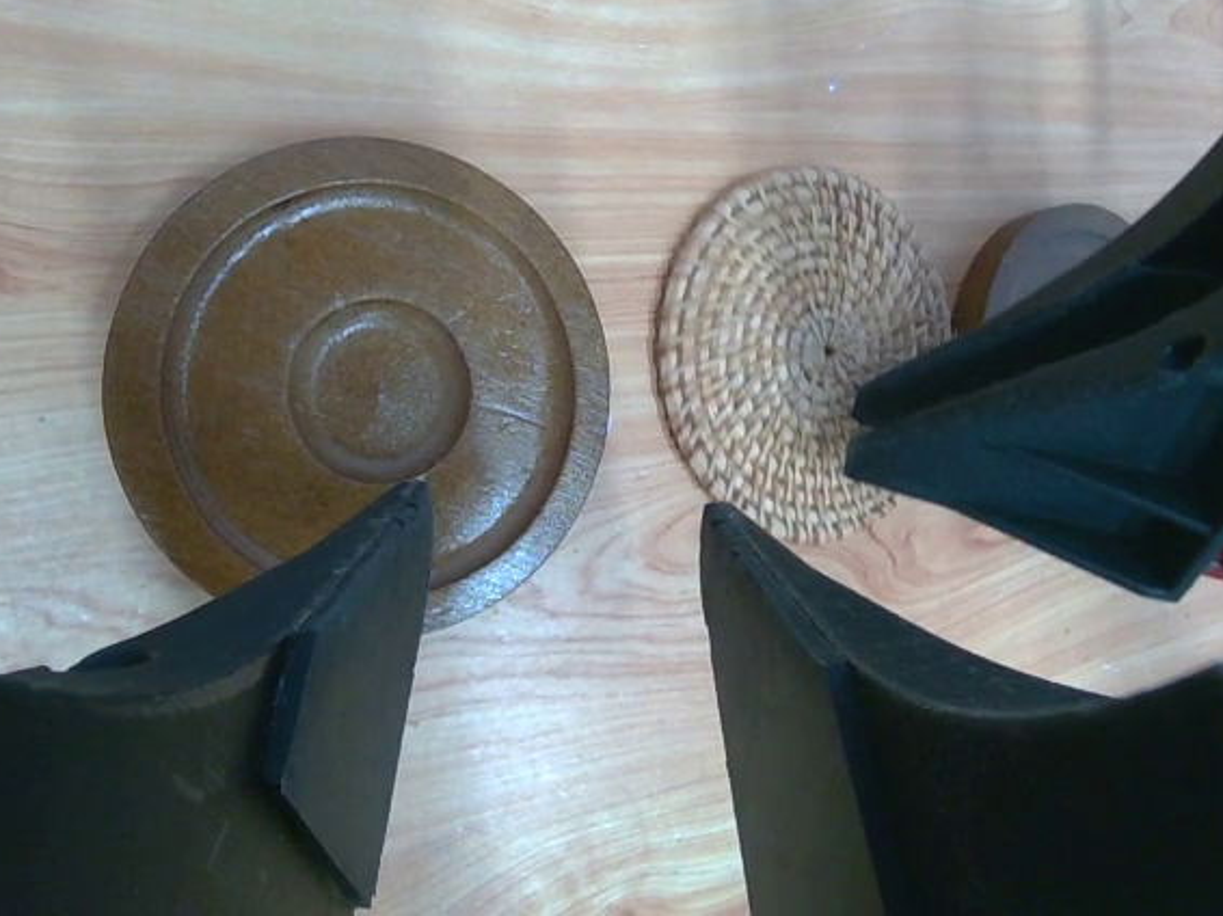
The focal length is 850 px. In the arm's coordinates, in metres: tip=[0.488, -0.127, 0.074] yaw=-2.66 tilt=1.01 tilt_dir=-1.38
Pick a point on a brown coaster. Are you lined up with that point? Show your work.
Brown coaster: at (353, 320)
Spot straight below the gripper: (475, 498)
Gap right in the picture ≈ -0.029 m
Gap up in the picture ≈ 0.039 m
Picture right, in the arm's axes = (cos(yaw), sin(yaw)) = (cos(-2.66), sin(-2.66)) = (-0.886, -0.463)
Picture up, in the arm's axes = (-sin(yaw), cos(yaw)) = (0.463, -0.886)
Move = gap right × picture right + gap up × picture up = -0.029 × (-0.886, -0.463) + 0.039 × (0.463, -0.886) = (0.044, -0.021) m
Goal = tip + move = (0.488, -0.127) + (0.044, -0.021) = (0.532, -0.148) m
Length of the move = √(0.044² + (-0.021)²) = 0.049 m
Lined up (within 0.02 m)? 0.049 ≥ 0.02, so no
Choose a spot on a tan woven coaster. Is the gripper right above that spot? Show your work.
Tan woven coaster: at (800, 288)
Spot straight below the gripper: (475, 498)
Gap right in the picture ≈ 0.095 m
Gap up in the picture ≈ 0.059 m
Picture right, in the arm's axes = (cos(yaw), sin(yaw)) = (cos(-2.66), sin(-2.66)) = (-0.886, -0.463)
Picture up, in the arm's axes = (-sin(yaw), cos(yaw)) = (0.463, -0.886)
Move = gap right × picture right + gap up × picture up = 0.095 × (-0.886, -0.463) + 0.059 × (0.463, -0.886) = (-0.057, -0.096) m
Goal = tip + move = (0.488, -0.127) + (-0.057, -0.096) = (0.431, -0.223) m
Length of the move = √((-0.057)² + (-0.096)²) = 0.112 m
Lined up (within 0.02 m)? 0.112 ≥ 0.02, so no
